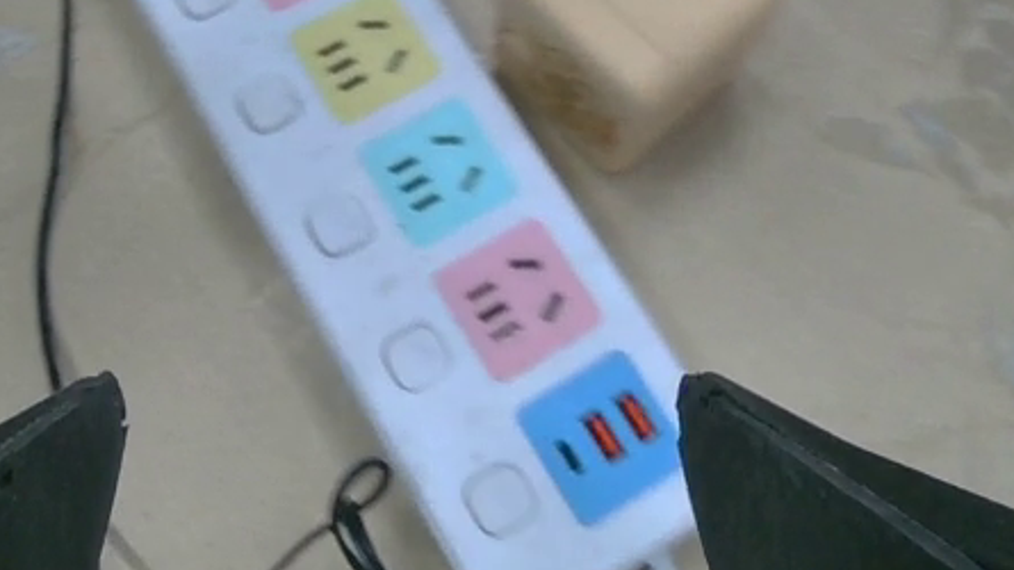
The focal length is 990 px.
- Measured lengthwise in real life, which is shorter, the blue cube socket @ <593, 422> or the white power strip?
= blue cube socket
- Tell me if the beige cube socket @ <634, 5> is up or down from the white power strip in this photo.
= up
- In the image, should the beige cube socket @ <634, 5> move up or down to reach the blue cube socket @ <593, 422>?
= down
